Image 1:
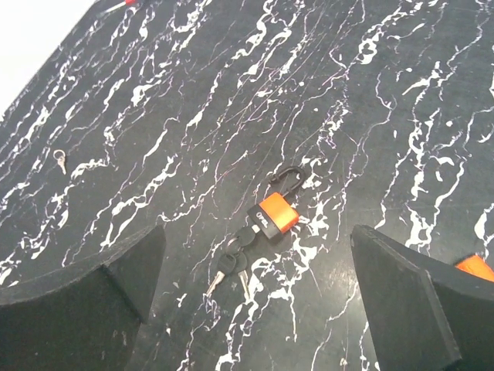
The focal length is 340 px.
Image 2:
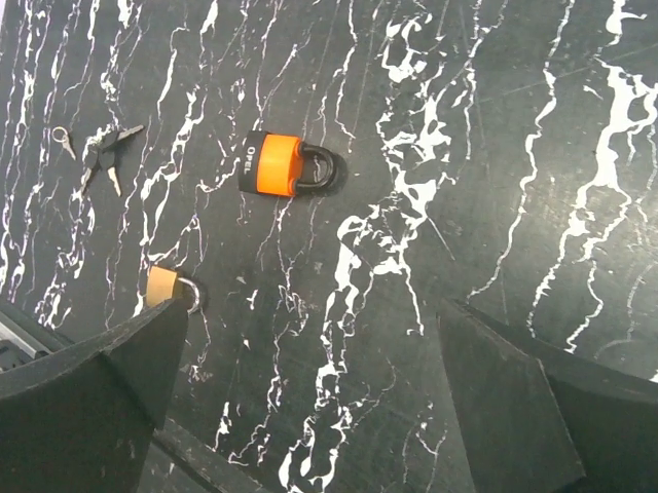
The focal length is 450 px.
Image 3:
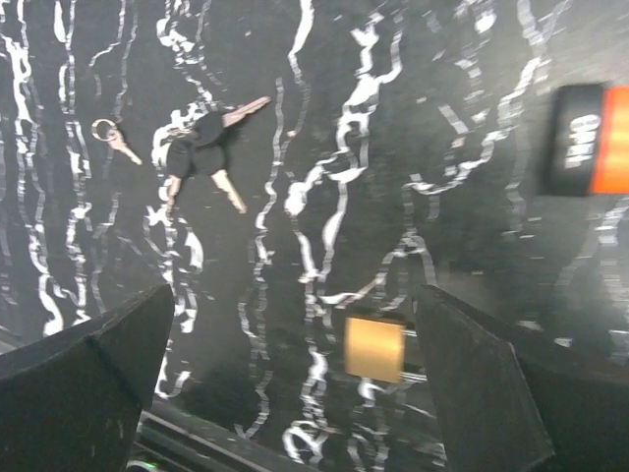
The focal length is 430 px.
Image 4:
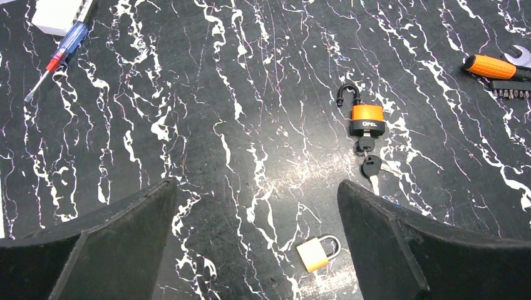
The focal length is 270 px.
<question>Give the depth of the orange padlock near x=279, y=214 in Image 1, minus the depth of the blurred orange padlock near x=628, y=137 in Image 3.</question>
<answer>19.9 cm</answer>
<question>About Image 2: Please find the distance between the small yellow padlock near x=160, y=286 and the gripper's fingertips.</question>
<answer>around 26.7 cm</answer>
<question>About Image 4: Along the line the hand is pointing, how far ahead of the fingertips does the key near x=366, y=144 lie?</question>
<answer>around 17.4 cm</answer>
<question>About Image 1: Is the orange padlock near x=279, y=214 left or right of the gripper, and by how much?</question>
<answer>right: 2.2 cm</answer>
